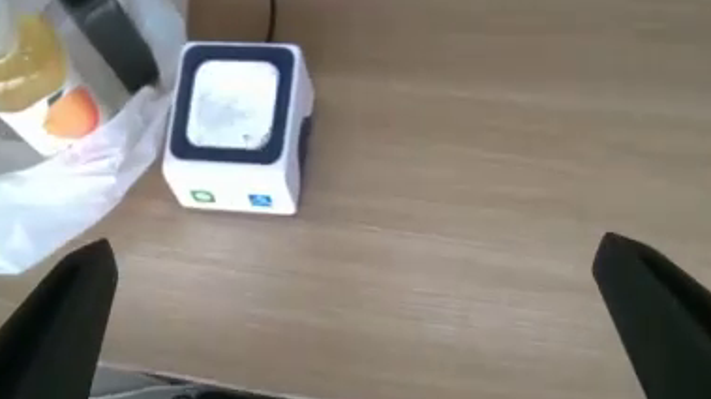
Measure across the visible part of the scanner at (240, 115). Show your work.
Physical size ≈ 12.2 cm
Endpoints: (226, 211), (251, 44)
Size in pixels = √((251 - 226)² + (211 - 44)²) = 169 px
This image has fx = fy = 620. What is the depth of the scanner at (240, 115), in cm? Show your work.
Depth = focal length × physical size / size in pixels = 620 × 12.2 / 169 = 44.8 cm
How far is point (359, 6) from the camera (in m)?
0.524
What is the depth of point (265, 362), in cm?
43.9
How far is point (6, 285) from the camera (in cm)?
48.1
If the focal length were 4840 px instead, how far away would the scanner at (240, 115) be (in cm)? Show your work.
Depth = focal length × physical size / size in pixels = 4840 × 12.2 / 169 = 349.4 cm
